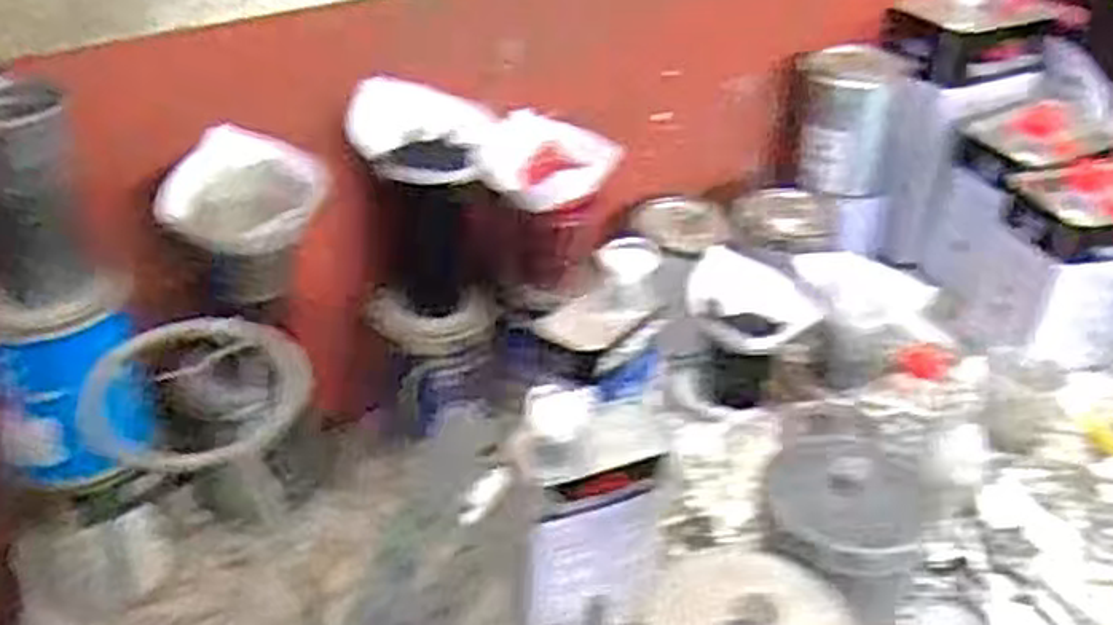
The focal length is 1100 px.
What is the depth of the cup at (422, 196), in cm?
94.6
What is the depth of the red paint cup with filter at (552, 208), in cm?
99.5
